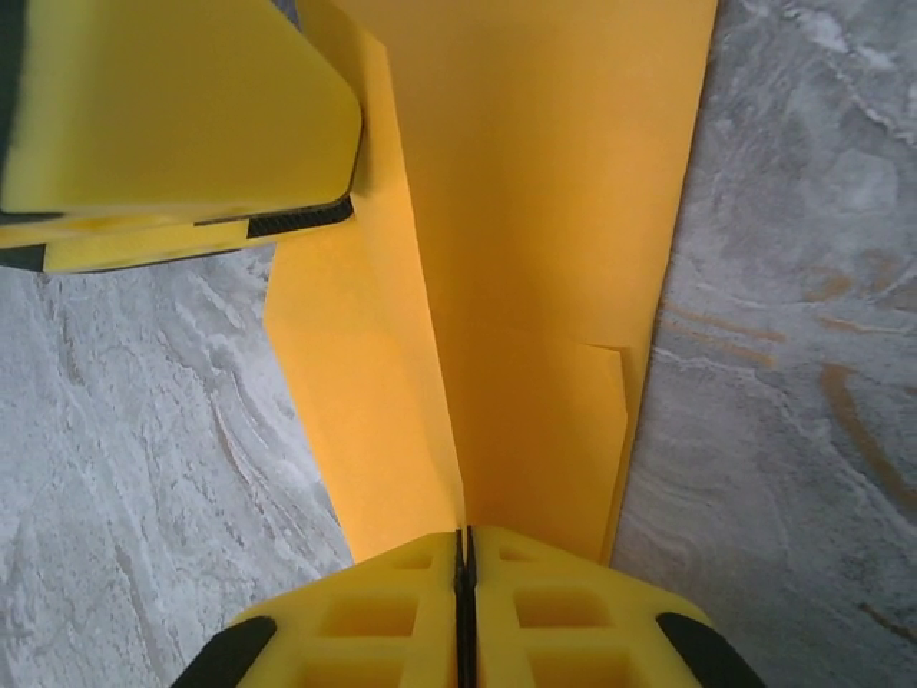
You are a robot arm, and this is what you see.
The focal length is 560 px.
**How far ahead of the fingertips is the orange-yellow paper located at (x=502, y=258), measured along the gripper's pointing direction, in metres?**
0.027 m

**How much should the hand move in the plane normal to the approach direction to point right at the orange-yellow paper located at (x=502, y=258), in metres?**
0.006 m right / 0.043 m up

